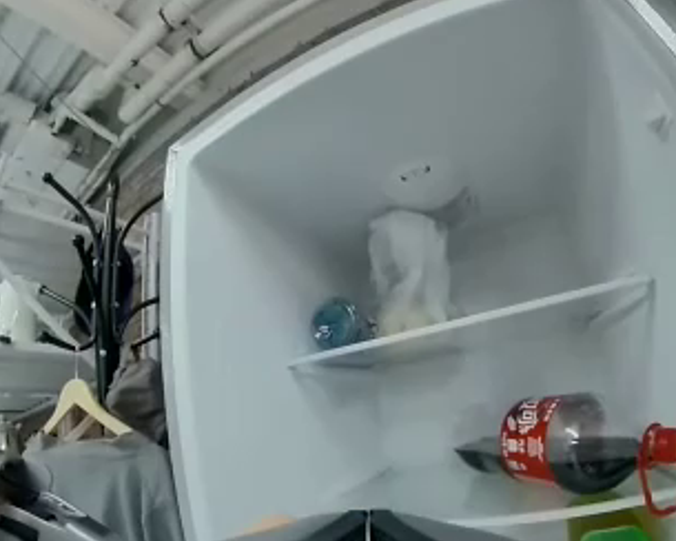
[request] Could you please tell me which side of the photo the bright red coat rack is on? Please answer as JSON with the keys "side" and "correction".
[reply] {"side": "left", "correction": "The coat rack is black, not bright red."}
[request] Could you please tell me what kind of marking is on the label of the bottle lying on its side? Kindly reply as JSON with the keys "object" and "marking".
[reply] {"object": "bottle label", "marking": "white lettering"}
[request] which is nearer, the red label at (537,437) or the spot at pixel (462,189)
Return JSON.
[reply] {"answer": "red label at (537,437)"}
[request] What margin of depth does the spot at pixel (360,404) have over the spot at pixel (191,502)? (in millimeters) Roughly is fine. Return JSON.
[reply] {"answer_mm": 294}
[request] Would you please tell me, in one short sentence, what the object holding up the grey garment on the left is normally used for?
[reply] It is a hanger, normally used for hanging up clothes.
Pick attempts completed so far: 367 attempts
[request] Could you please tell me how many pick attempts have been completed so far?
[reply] 367 attempts
